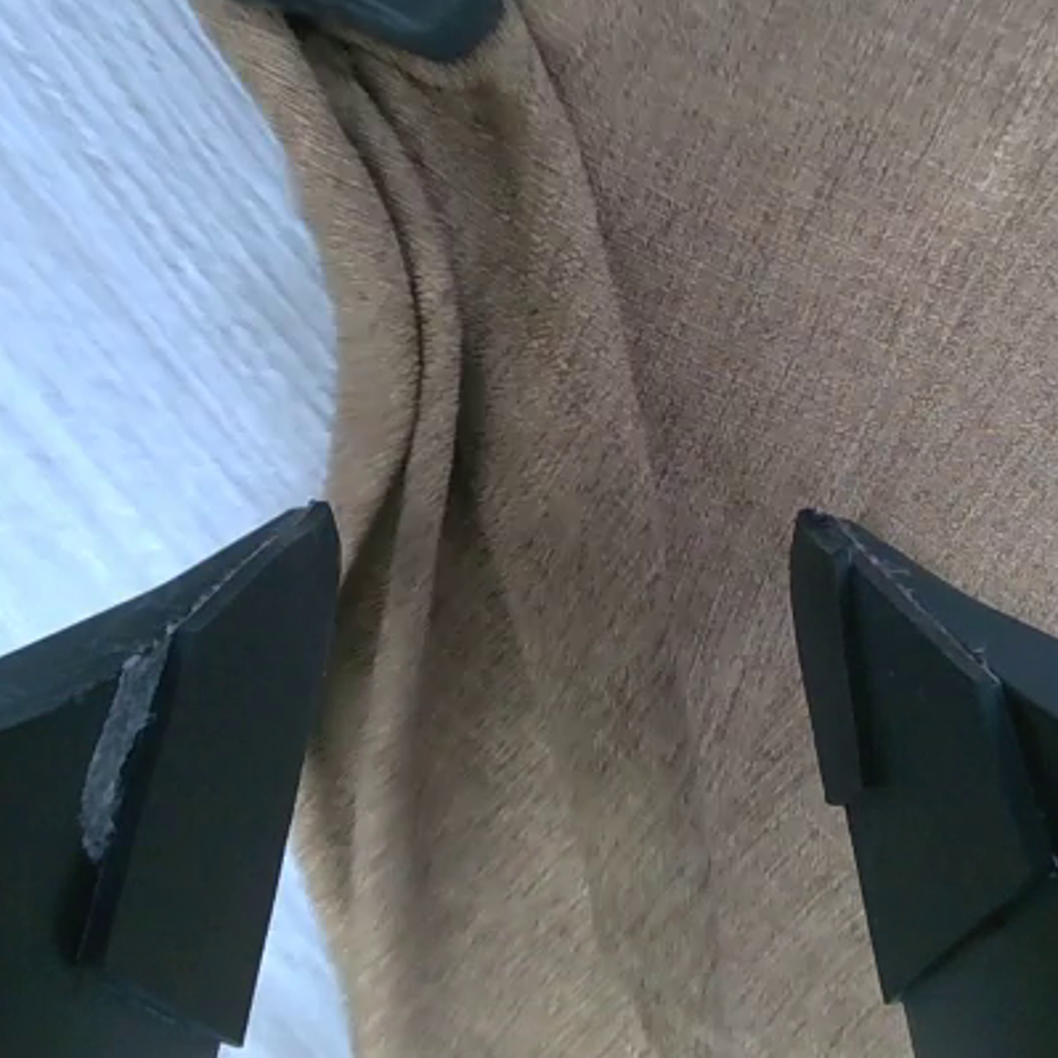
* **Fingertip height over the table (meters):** 0.04
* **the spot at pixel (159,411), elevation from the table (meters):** 0.00
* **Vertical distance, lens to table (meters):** 0.19
